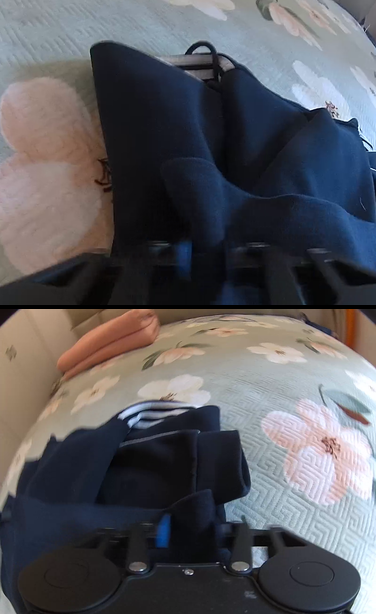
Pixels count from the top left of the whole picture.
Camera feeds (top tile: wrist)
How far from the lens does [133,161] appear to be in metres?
0.176

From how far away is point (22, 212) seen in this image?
16.2cm

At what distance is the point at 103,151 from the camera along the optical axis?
21.6 centimetres

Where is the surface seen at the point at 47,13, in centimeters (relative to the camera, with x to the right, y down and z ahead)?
(-15.8, -15.4, 26.0)

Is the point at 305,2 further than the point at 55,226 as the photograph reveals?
Yes

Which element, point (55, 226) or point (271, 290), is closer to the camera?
point (271, 290)

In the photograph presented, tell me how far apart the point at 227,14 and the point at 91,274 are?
479mm

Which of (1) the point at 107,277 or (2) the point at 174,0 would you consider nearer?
(1) the point at 107,277

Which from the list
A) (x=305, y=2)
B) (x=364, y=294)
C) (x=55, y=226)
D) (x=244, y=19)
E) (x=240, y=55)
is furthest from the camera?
(x=305, y=2)

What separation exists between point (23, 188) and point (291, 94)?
374 millimetres

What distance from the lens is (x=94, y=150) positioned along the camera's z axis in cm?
21.3

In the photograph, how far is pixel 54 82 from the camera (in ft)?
0.735

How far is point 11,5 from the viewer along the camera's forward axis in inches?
9.50

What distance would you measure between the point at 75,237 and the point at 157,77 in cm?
12.8

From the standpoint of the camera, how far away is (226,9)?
46.5cm

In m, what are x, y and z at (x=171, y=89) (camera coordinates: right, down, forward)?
(-0.012, -0.046, 0.205)

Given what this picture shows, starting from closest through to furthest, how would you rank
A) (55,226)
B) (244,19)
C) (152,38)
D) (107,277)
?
(107,277) < (55,226) < (152,38) < (244,19)

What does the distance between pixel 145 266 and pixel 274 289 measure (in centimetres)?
4.0

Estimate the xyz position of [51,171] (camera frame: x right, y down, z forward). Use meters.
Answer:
(-0.097, 0.013, 0.187)

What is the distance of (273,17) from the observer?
0.571 metres

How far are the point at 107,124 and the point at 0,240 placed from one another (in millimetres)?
109

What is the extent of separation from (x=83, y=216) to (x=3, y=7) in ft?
0.820

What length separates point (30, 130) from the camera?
19.3 centimetres
